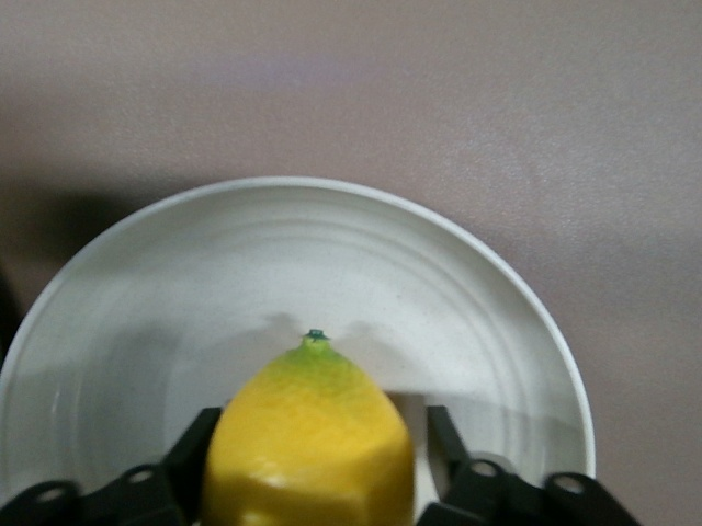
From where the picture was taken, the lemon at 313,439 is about 4.4 in away.
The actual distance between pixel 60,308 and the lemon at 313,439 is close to 3.5 in.
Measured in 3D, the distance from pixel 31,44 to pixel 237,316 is 4.6 in.
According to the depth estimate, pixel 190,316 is 5.9 in from the camera.
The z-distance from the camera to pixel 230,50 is 5.6 in.
